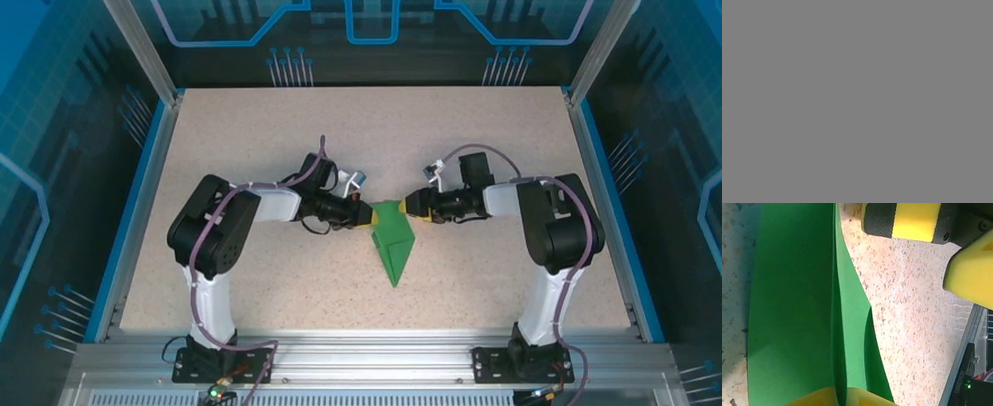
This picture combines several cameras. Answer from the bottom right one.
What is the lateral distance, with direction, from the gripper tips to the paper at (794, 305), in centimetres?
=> Left 1.9 cm
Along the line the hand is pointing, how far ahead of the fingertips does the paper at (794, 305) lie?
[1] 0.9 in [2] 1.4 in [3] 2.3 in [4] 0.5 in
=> [2]
